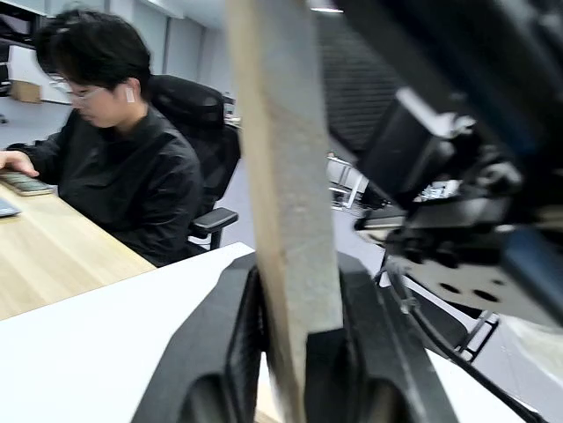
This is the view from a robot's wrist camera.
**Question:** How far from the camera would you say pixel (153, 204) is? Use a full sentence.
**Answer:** The estimated depth of pixel (153, 204) from the camera is 31.0in.

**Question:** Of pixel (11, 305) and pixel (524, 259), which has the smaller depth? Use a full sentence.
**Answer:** Looking at pixel (11, 305) and pixel (524, 259), the camera sits closer to pixel (524, 259).

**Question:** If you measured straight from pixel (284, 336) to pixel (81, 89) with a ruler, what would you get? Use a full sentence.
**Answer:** Measured in 3D, the distance from pixel (284, 336) to pixel (81, 89) is 34.0in.

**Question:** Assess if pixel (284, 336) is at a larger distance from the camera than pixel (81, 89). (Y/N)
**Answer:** N

